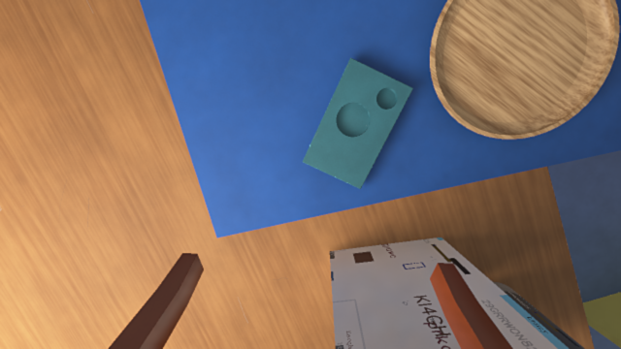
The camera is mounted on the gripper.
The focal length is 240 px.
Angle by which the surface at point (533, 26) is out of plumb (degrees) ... 90°
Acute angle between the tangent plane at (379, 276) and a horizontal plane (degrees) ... 90°
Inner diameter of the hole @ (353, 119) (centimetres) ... 3.0 cm
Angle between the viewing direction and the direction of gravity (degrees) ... 10°
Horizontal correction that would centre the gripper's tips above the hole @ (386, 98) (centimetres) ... 10.9 cm
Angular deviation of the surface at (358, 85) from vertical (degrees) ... 90°
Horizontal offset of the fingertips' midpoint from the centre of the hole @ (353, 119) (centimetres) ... 8.0 cm
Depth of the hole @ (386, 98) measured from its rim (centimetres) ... 0.5 cm
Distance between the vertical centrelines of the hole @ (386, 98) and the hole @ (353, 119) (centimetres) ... 3.4 cm
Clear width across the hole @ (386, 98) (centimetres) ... 1.8 cm
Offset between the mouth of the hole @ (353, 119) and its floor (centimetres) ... 0.5 cm
